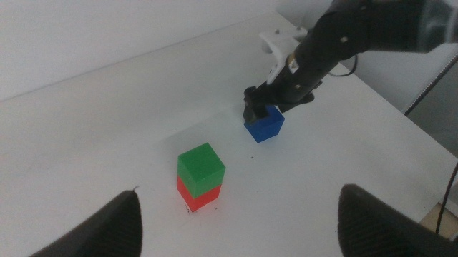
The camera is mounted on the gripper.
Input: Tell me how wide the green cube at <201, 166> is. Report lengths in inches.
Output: about 2.6 in
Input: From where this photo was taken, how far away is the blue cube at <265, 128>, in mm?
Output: about 586 mm
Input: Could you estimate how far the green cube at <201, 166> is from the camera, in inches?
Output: about 17.8 in
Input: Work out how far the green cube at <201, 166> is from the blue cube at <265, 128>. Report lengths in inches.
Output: about 6.9 in
